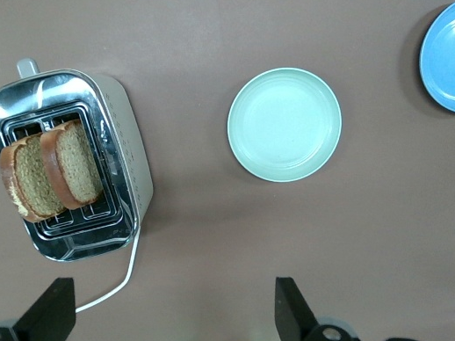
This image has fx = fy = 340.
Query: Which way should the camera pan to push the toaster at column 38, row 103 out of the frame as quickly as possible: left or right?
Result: right
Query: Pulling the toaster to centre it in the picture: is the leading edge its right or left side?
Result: right
